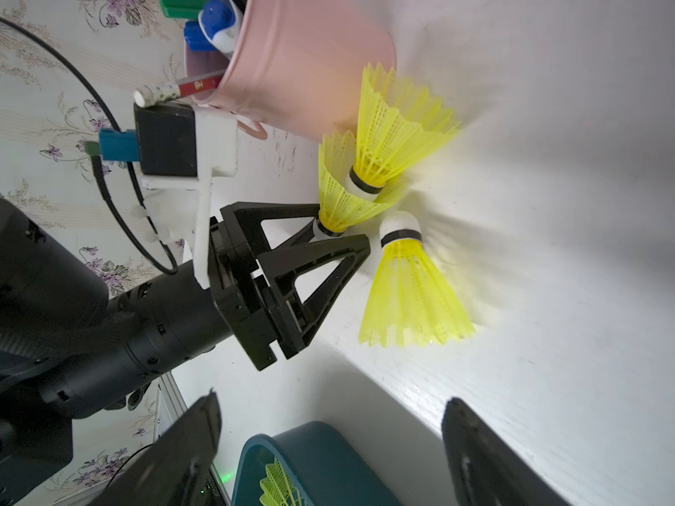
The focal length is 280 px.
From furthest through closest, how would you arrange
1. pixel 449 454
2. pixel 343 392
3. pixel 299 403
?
pixel 299 403 → pixel 343 392 → pixel 449 454

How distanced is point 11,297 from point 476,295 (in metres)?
0.22

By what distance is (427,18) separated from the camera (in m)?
0.19

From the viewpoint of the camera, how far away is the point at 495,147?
6.29 inches

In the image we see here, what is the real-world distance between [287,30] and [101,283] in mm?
159

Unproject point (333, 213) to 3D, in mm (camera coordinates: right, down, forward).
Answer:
(-3, -25, 195)

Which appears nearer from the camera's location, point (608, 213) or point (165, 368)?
point (608, 213)

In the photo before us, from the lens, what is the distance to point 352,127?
204 mm

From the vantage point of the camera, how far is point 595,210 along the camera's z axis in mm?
134

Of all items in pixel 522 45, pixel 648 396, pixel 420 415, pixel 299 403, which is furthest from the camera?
pixel 299 403

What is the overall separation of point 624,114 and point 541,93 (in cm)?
3.4

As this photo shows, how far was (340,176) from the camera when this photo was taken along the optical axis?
0.19 m

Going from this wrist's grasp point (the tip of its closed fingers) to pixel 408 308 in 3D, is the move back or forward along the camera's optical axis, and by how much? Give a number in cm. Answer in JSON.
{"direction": "forward", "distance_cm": 7.1}

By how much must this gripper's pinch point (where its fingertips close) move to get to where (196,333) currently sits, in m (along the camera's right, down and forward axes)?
(-0.080, -0.005, 0.070)

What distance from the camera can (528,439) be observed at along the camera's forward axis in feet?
0.50

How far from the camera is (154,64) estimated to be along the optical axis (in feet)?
1.56

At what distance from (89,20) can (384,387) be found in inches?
24.50

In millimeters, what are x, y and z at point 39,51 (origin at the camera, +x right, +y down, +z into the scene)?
(-433, -272, 384)

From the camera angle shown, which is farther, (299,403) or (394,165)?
(299,403)

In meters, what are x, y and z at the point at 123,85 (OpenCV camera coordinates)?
(-0.363, -0.264, 0.457)

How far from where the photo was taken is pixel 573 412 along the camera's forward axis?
13.9cm

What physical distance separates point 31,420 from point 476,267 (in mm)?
251

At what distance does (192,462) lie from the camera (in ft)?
0.25

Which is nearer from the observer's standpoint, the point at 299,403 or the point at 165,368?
the point at 165,368

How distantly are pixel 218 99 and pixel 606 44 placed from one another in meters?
0.18

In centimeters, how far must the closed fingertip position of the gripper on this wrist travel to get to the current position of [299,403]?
20.6

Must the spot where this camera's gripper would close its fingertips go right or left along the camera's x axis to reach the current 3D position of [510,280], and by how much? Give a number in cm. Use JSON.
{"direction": "right", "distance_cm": 9.6}
